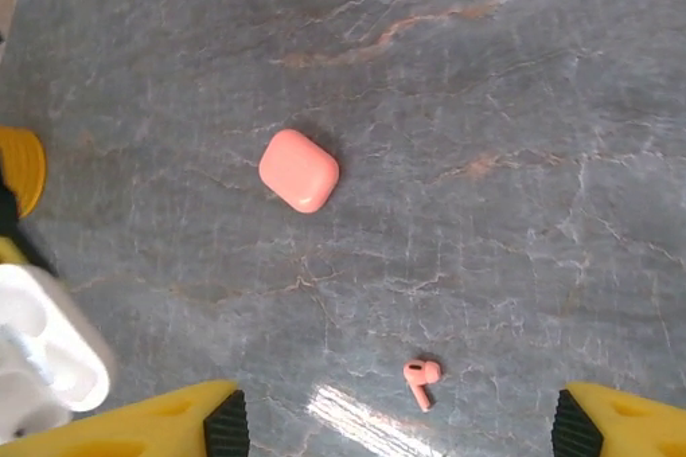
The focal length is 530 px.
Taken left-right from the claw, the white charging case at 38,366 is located 4.9 inches to the left.
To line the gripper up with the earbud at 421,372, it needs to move 0.6 inches to the right.
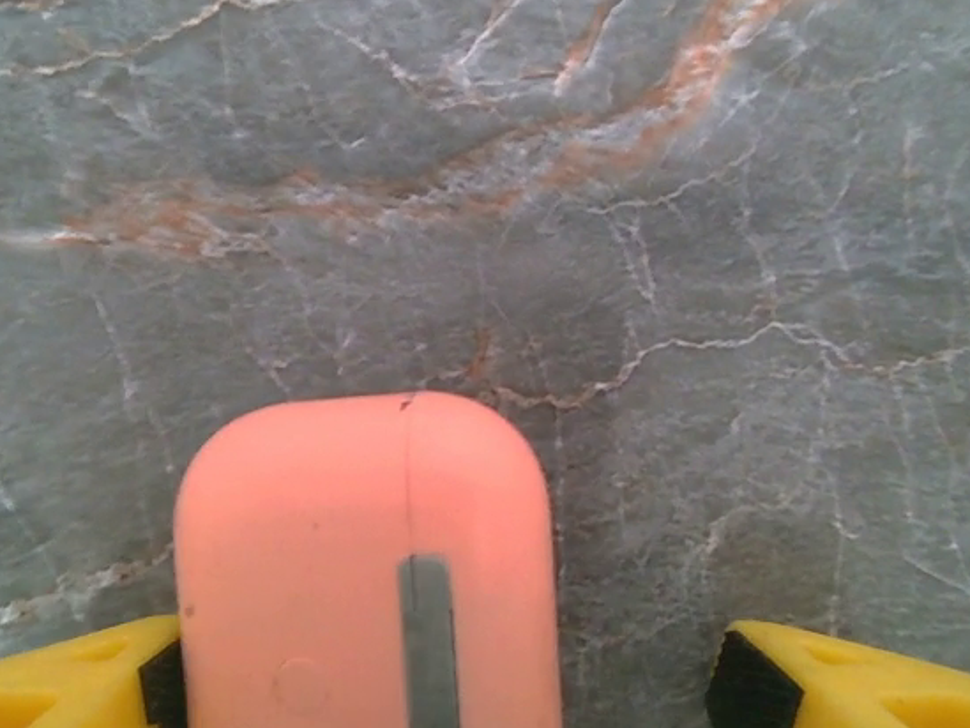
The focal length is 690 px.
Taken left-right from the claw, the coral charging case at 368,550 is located 0.4 inches to the left.
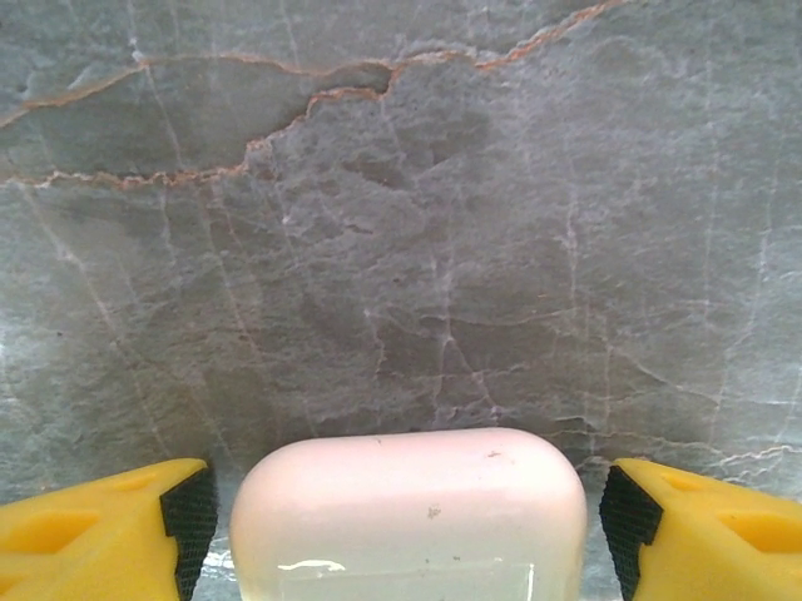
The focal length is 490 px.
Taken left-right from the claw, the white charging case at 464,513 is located 0.3 inches to the right.
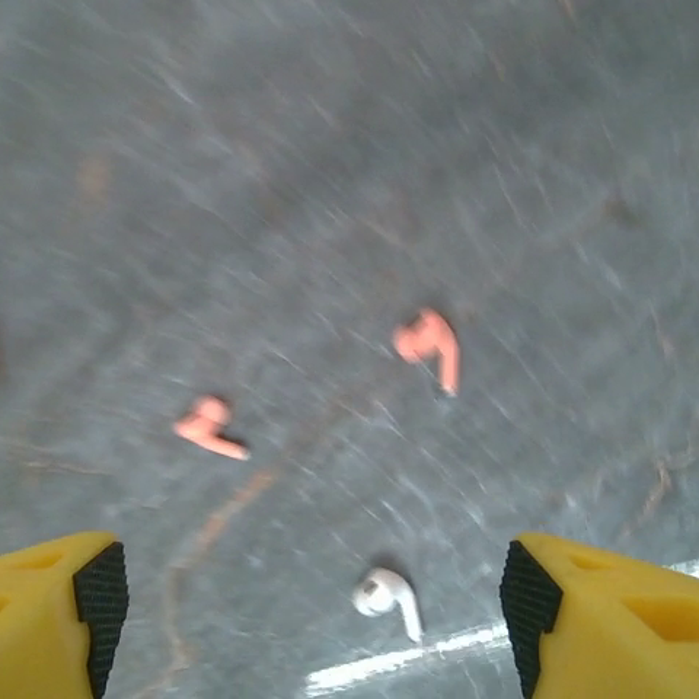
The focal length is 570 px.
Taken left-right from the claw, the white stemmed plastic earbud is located 1.1 inches to the right.
